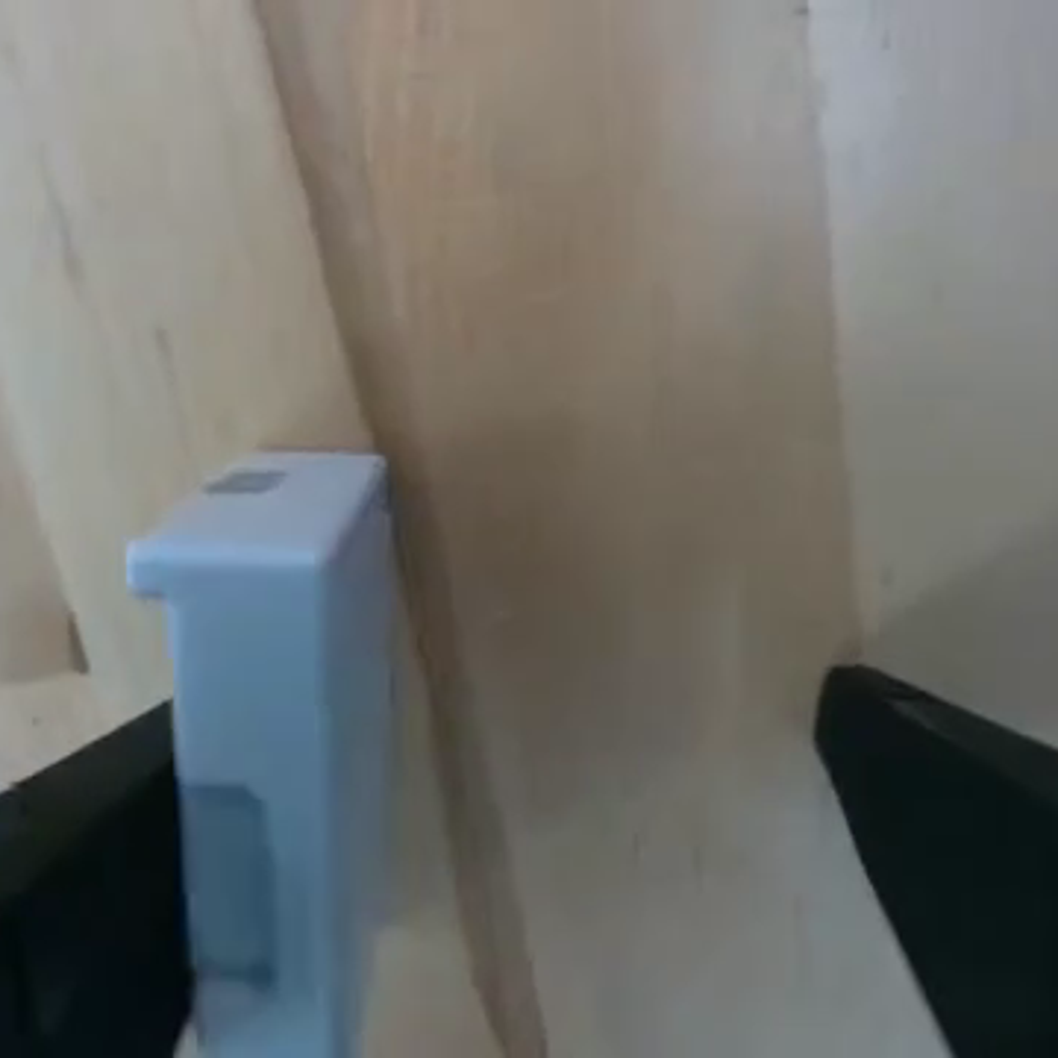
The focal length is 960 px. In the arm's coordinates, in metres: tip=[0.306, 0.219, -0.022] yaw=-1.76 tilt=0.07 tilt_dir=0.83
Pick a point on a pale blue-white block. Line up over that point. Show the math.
Pale blue-white block: at (263, 747)
Going straight down, the gripper lands at: (552, 703)
Error right in the picture ≈ -0.023 m
Error up in the picture ≈ 0.017 m, ignoring height (the point only appears below the landing spot because of the viewpoint)
Picture right, in the arm's axes = (cos(yaw), sin(yaw)) = (cos(-1.76), sin(-1.76)) = (-0.188, -0.982)
Picture up, in the arm's axes = (-sin(yaw), cos(yaw)) = (0.982, -0.188)
Move = error right × picture right + error up × picture up = -0.023 × (-0.188, -0.982) + 0.017 × (0.982, -0.188) = (0.021, 0.019) m
Goal = tip + move = (0.306, 0.219) + (0.021, 0.019) = (0.327, 0.238) m
Length of the move = √(0.021² + 0.019²) = 0.028 m
Lined up to begin with (within 0.02 m)? 0.028 ≥ 0.02, so no
